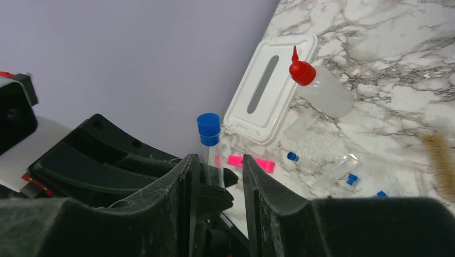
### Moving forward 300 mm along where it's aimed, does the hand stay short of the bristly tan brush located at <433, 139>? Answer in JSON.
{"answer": false}

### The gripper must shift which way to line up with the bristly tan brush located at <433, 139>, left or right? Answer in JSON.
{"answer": "right"}

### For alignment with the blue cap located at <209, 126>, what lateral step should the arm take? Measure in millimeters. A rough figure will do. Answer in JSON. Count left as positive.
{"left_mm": 5}

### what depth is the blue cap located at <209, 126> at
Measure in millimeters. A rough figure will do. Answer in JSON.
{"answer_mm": 129}

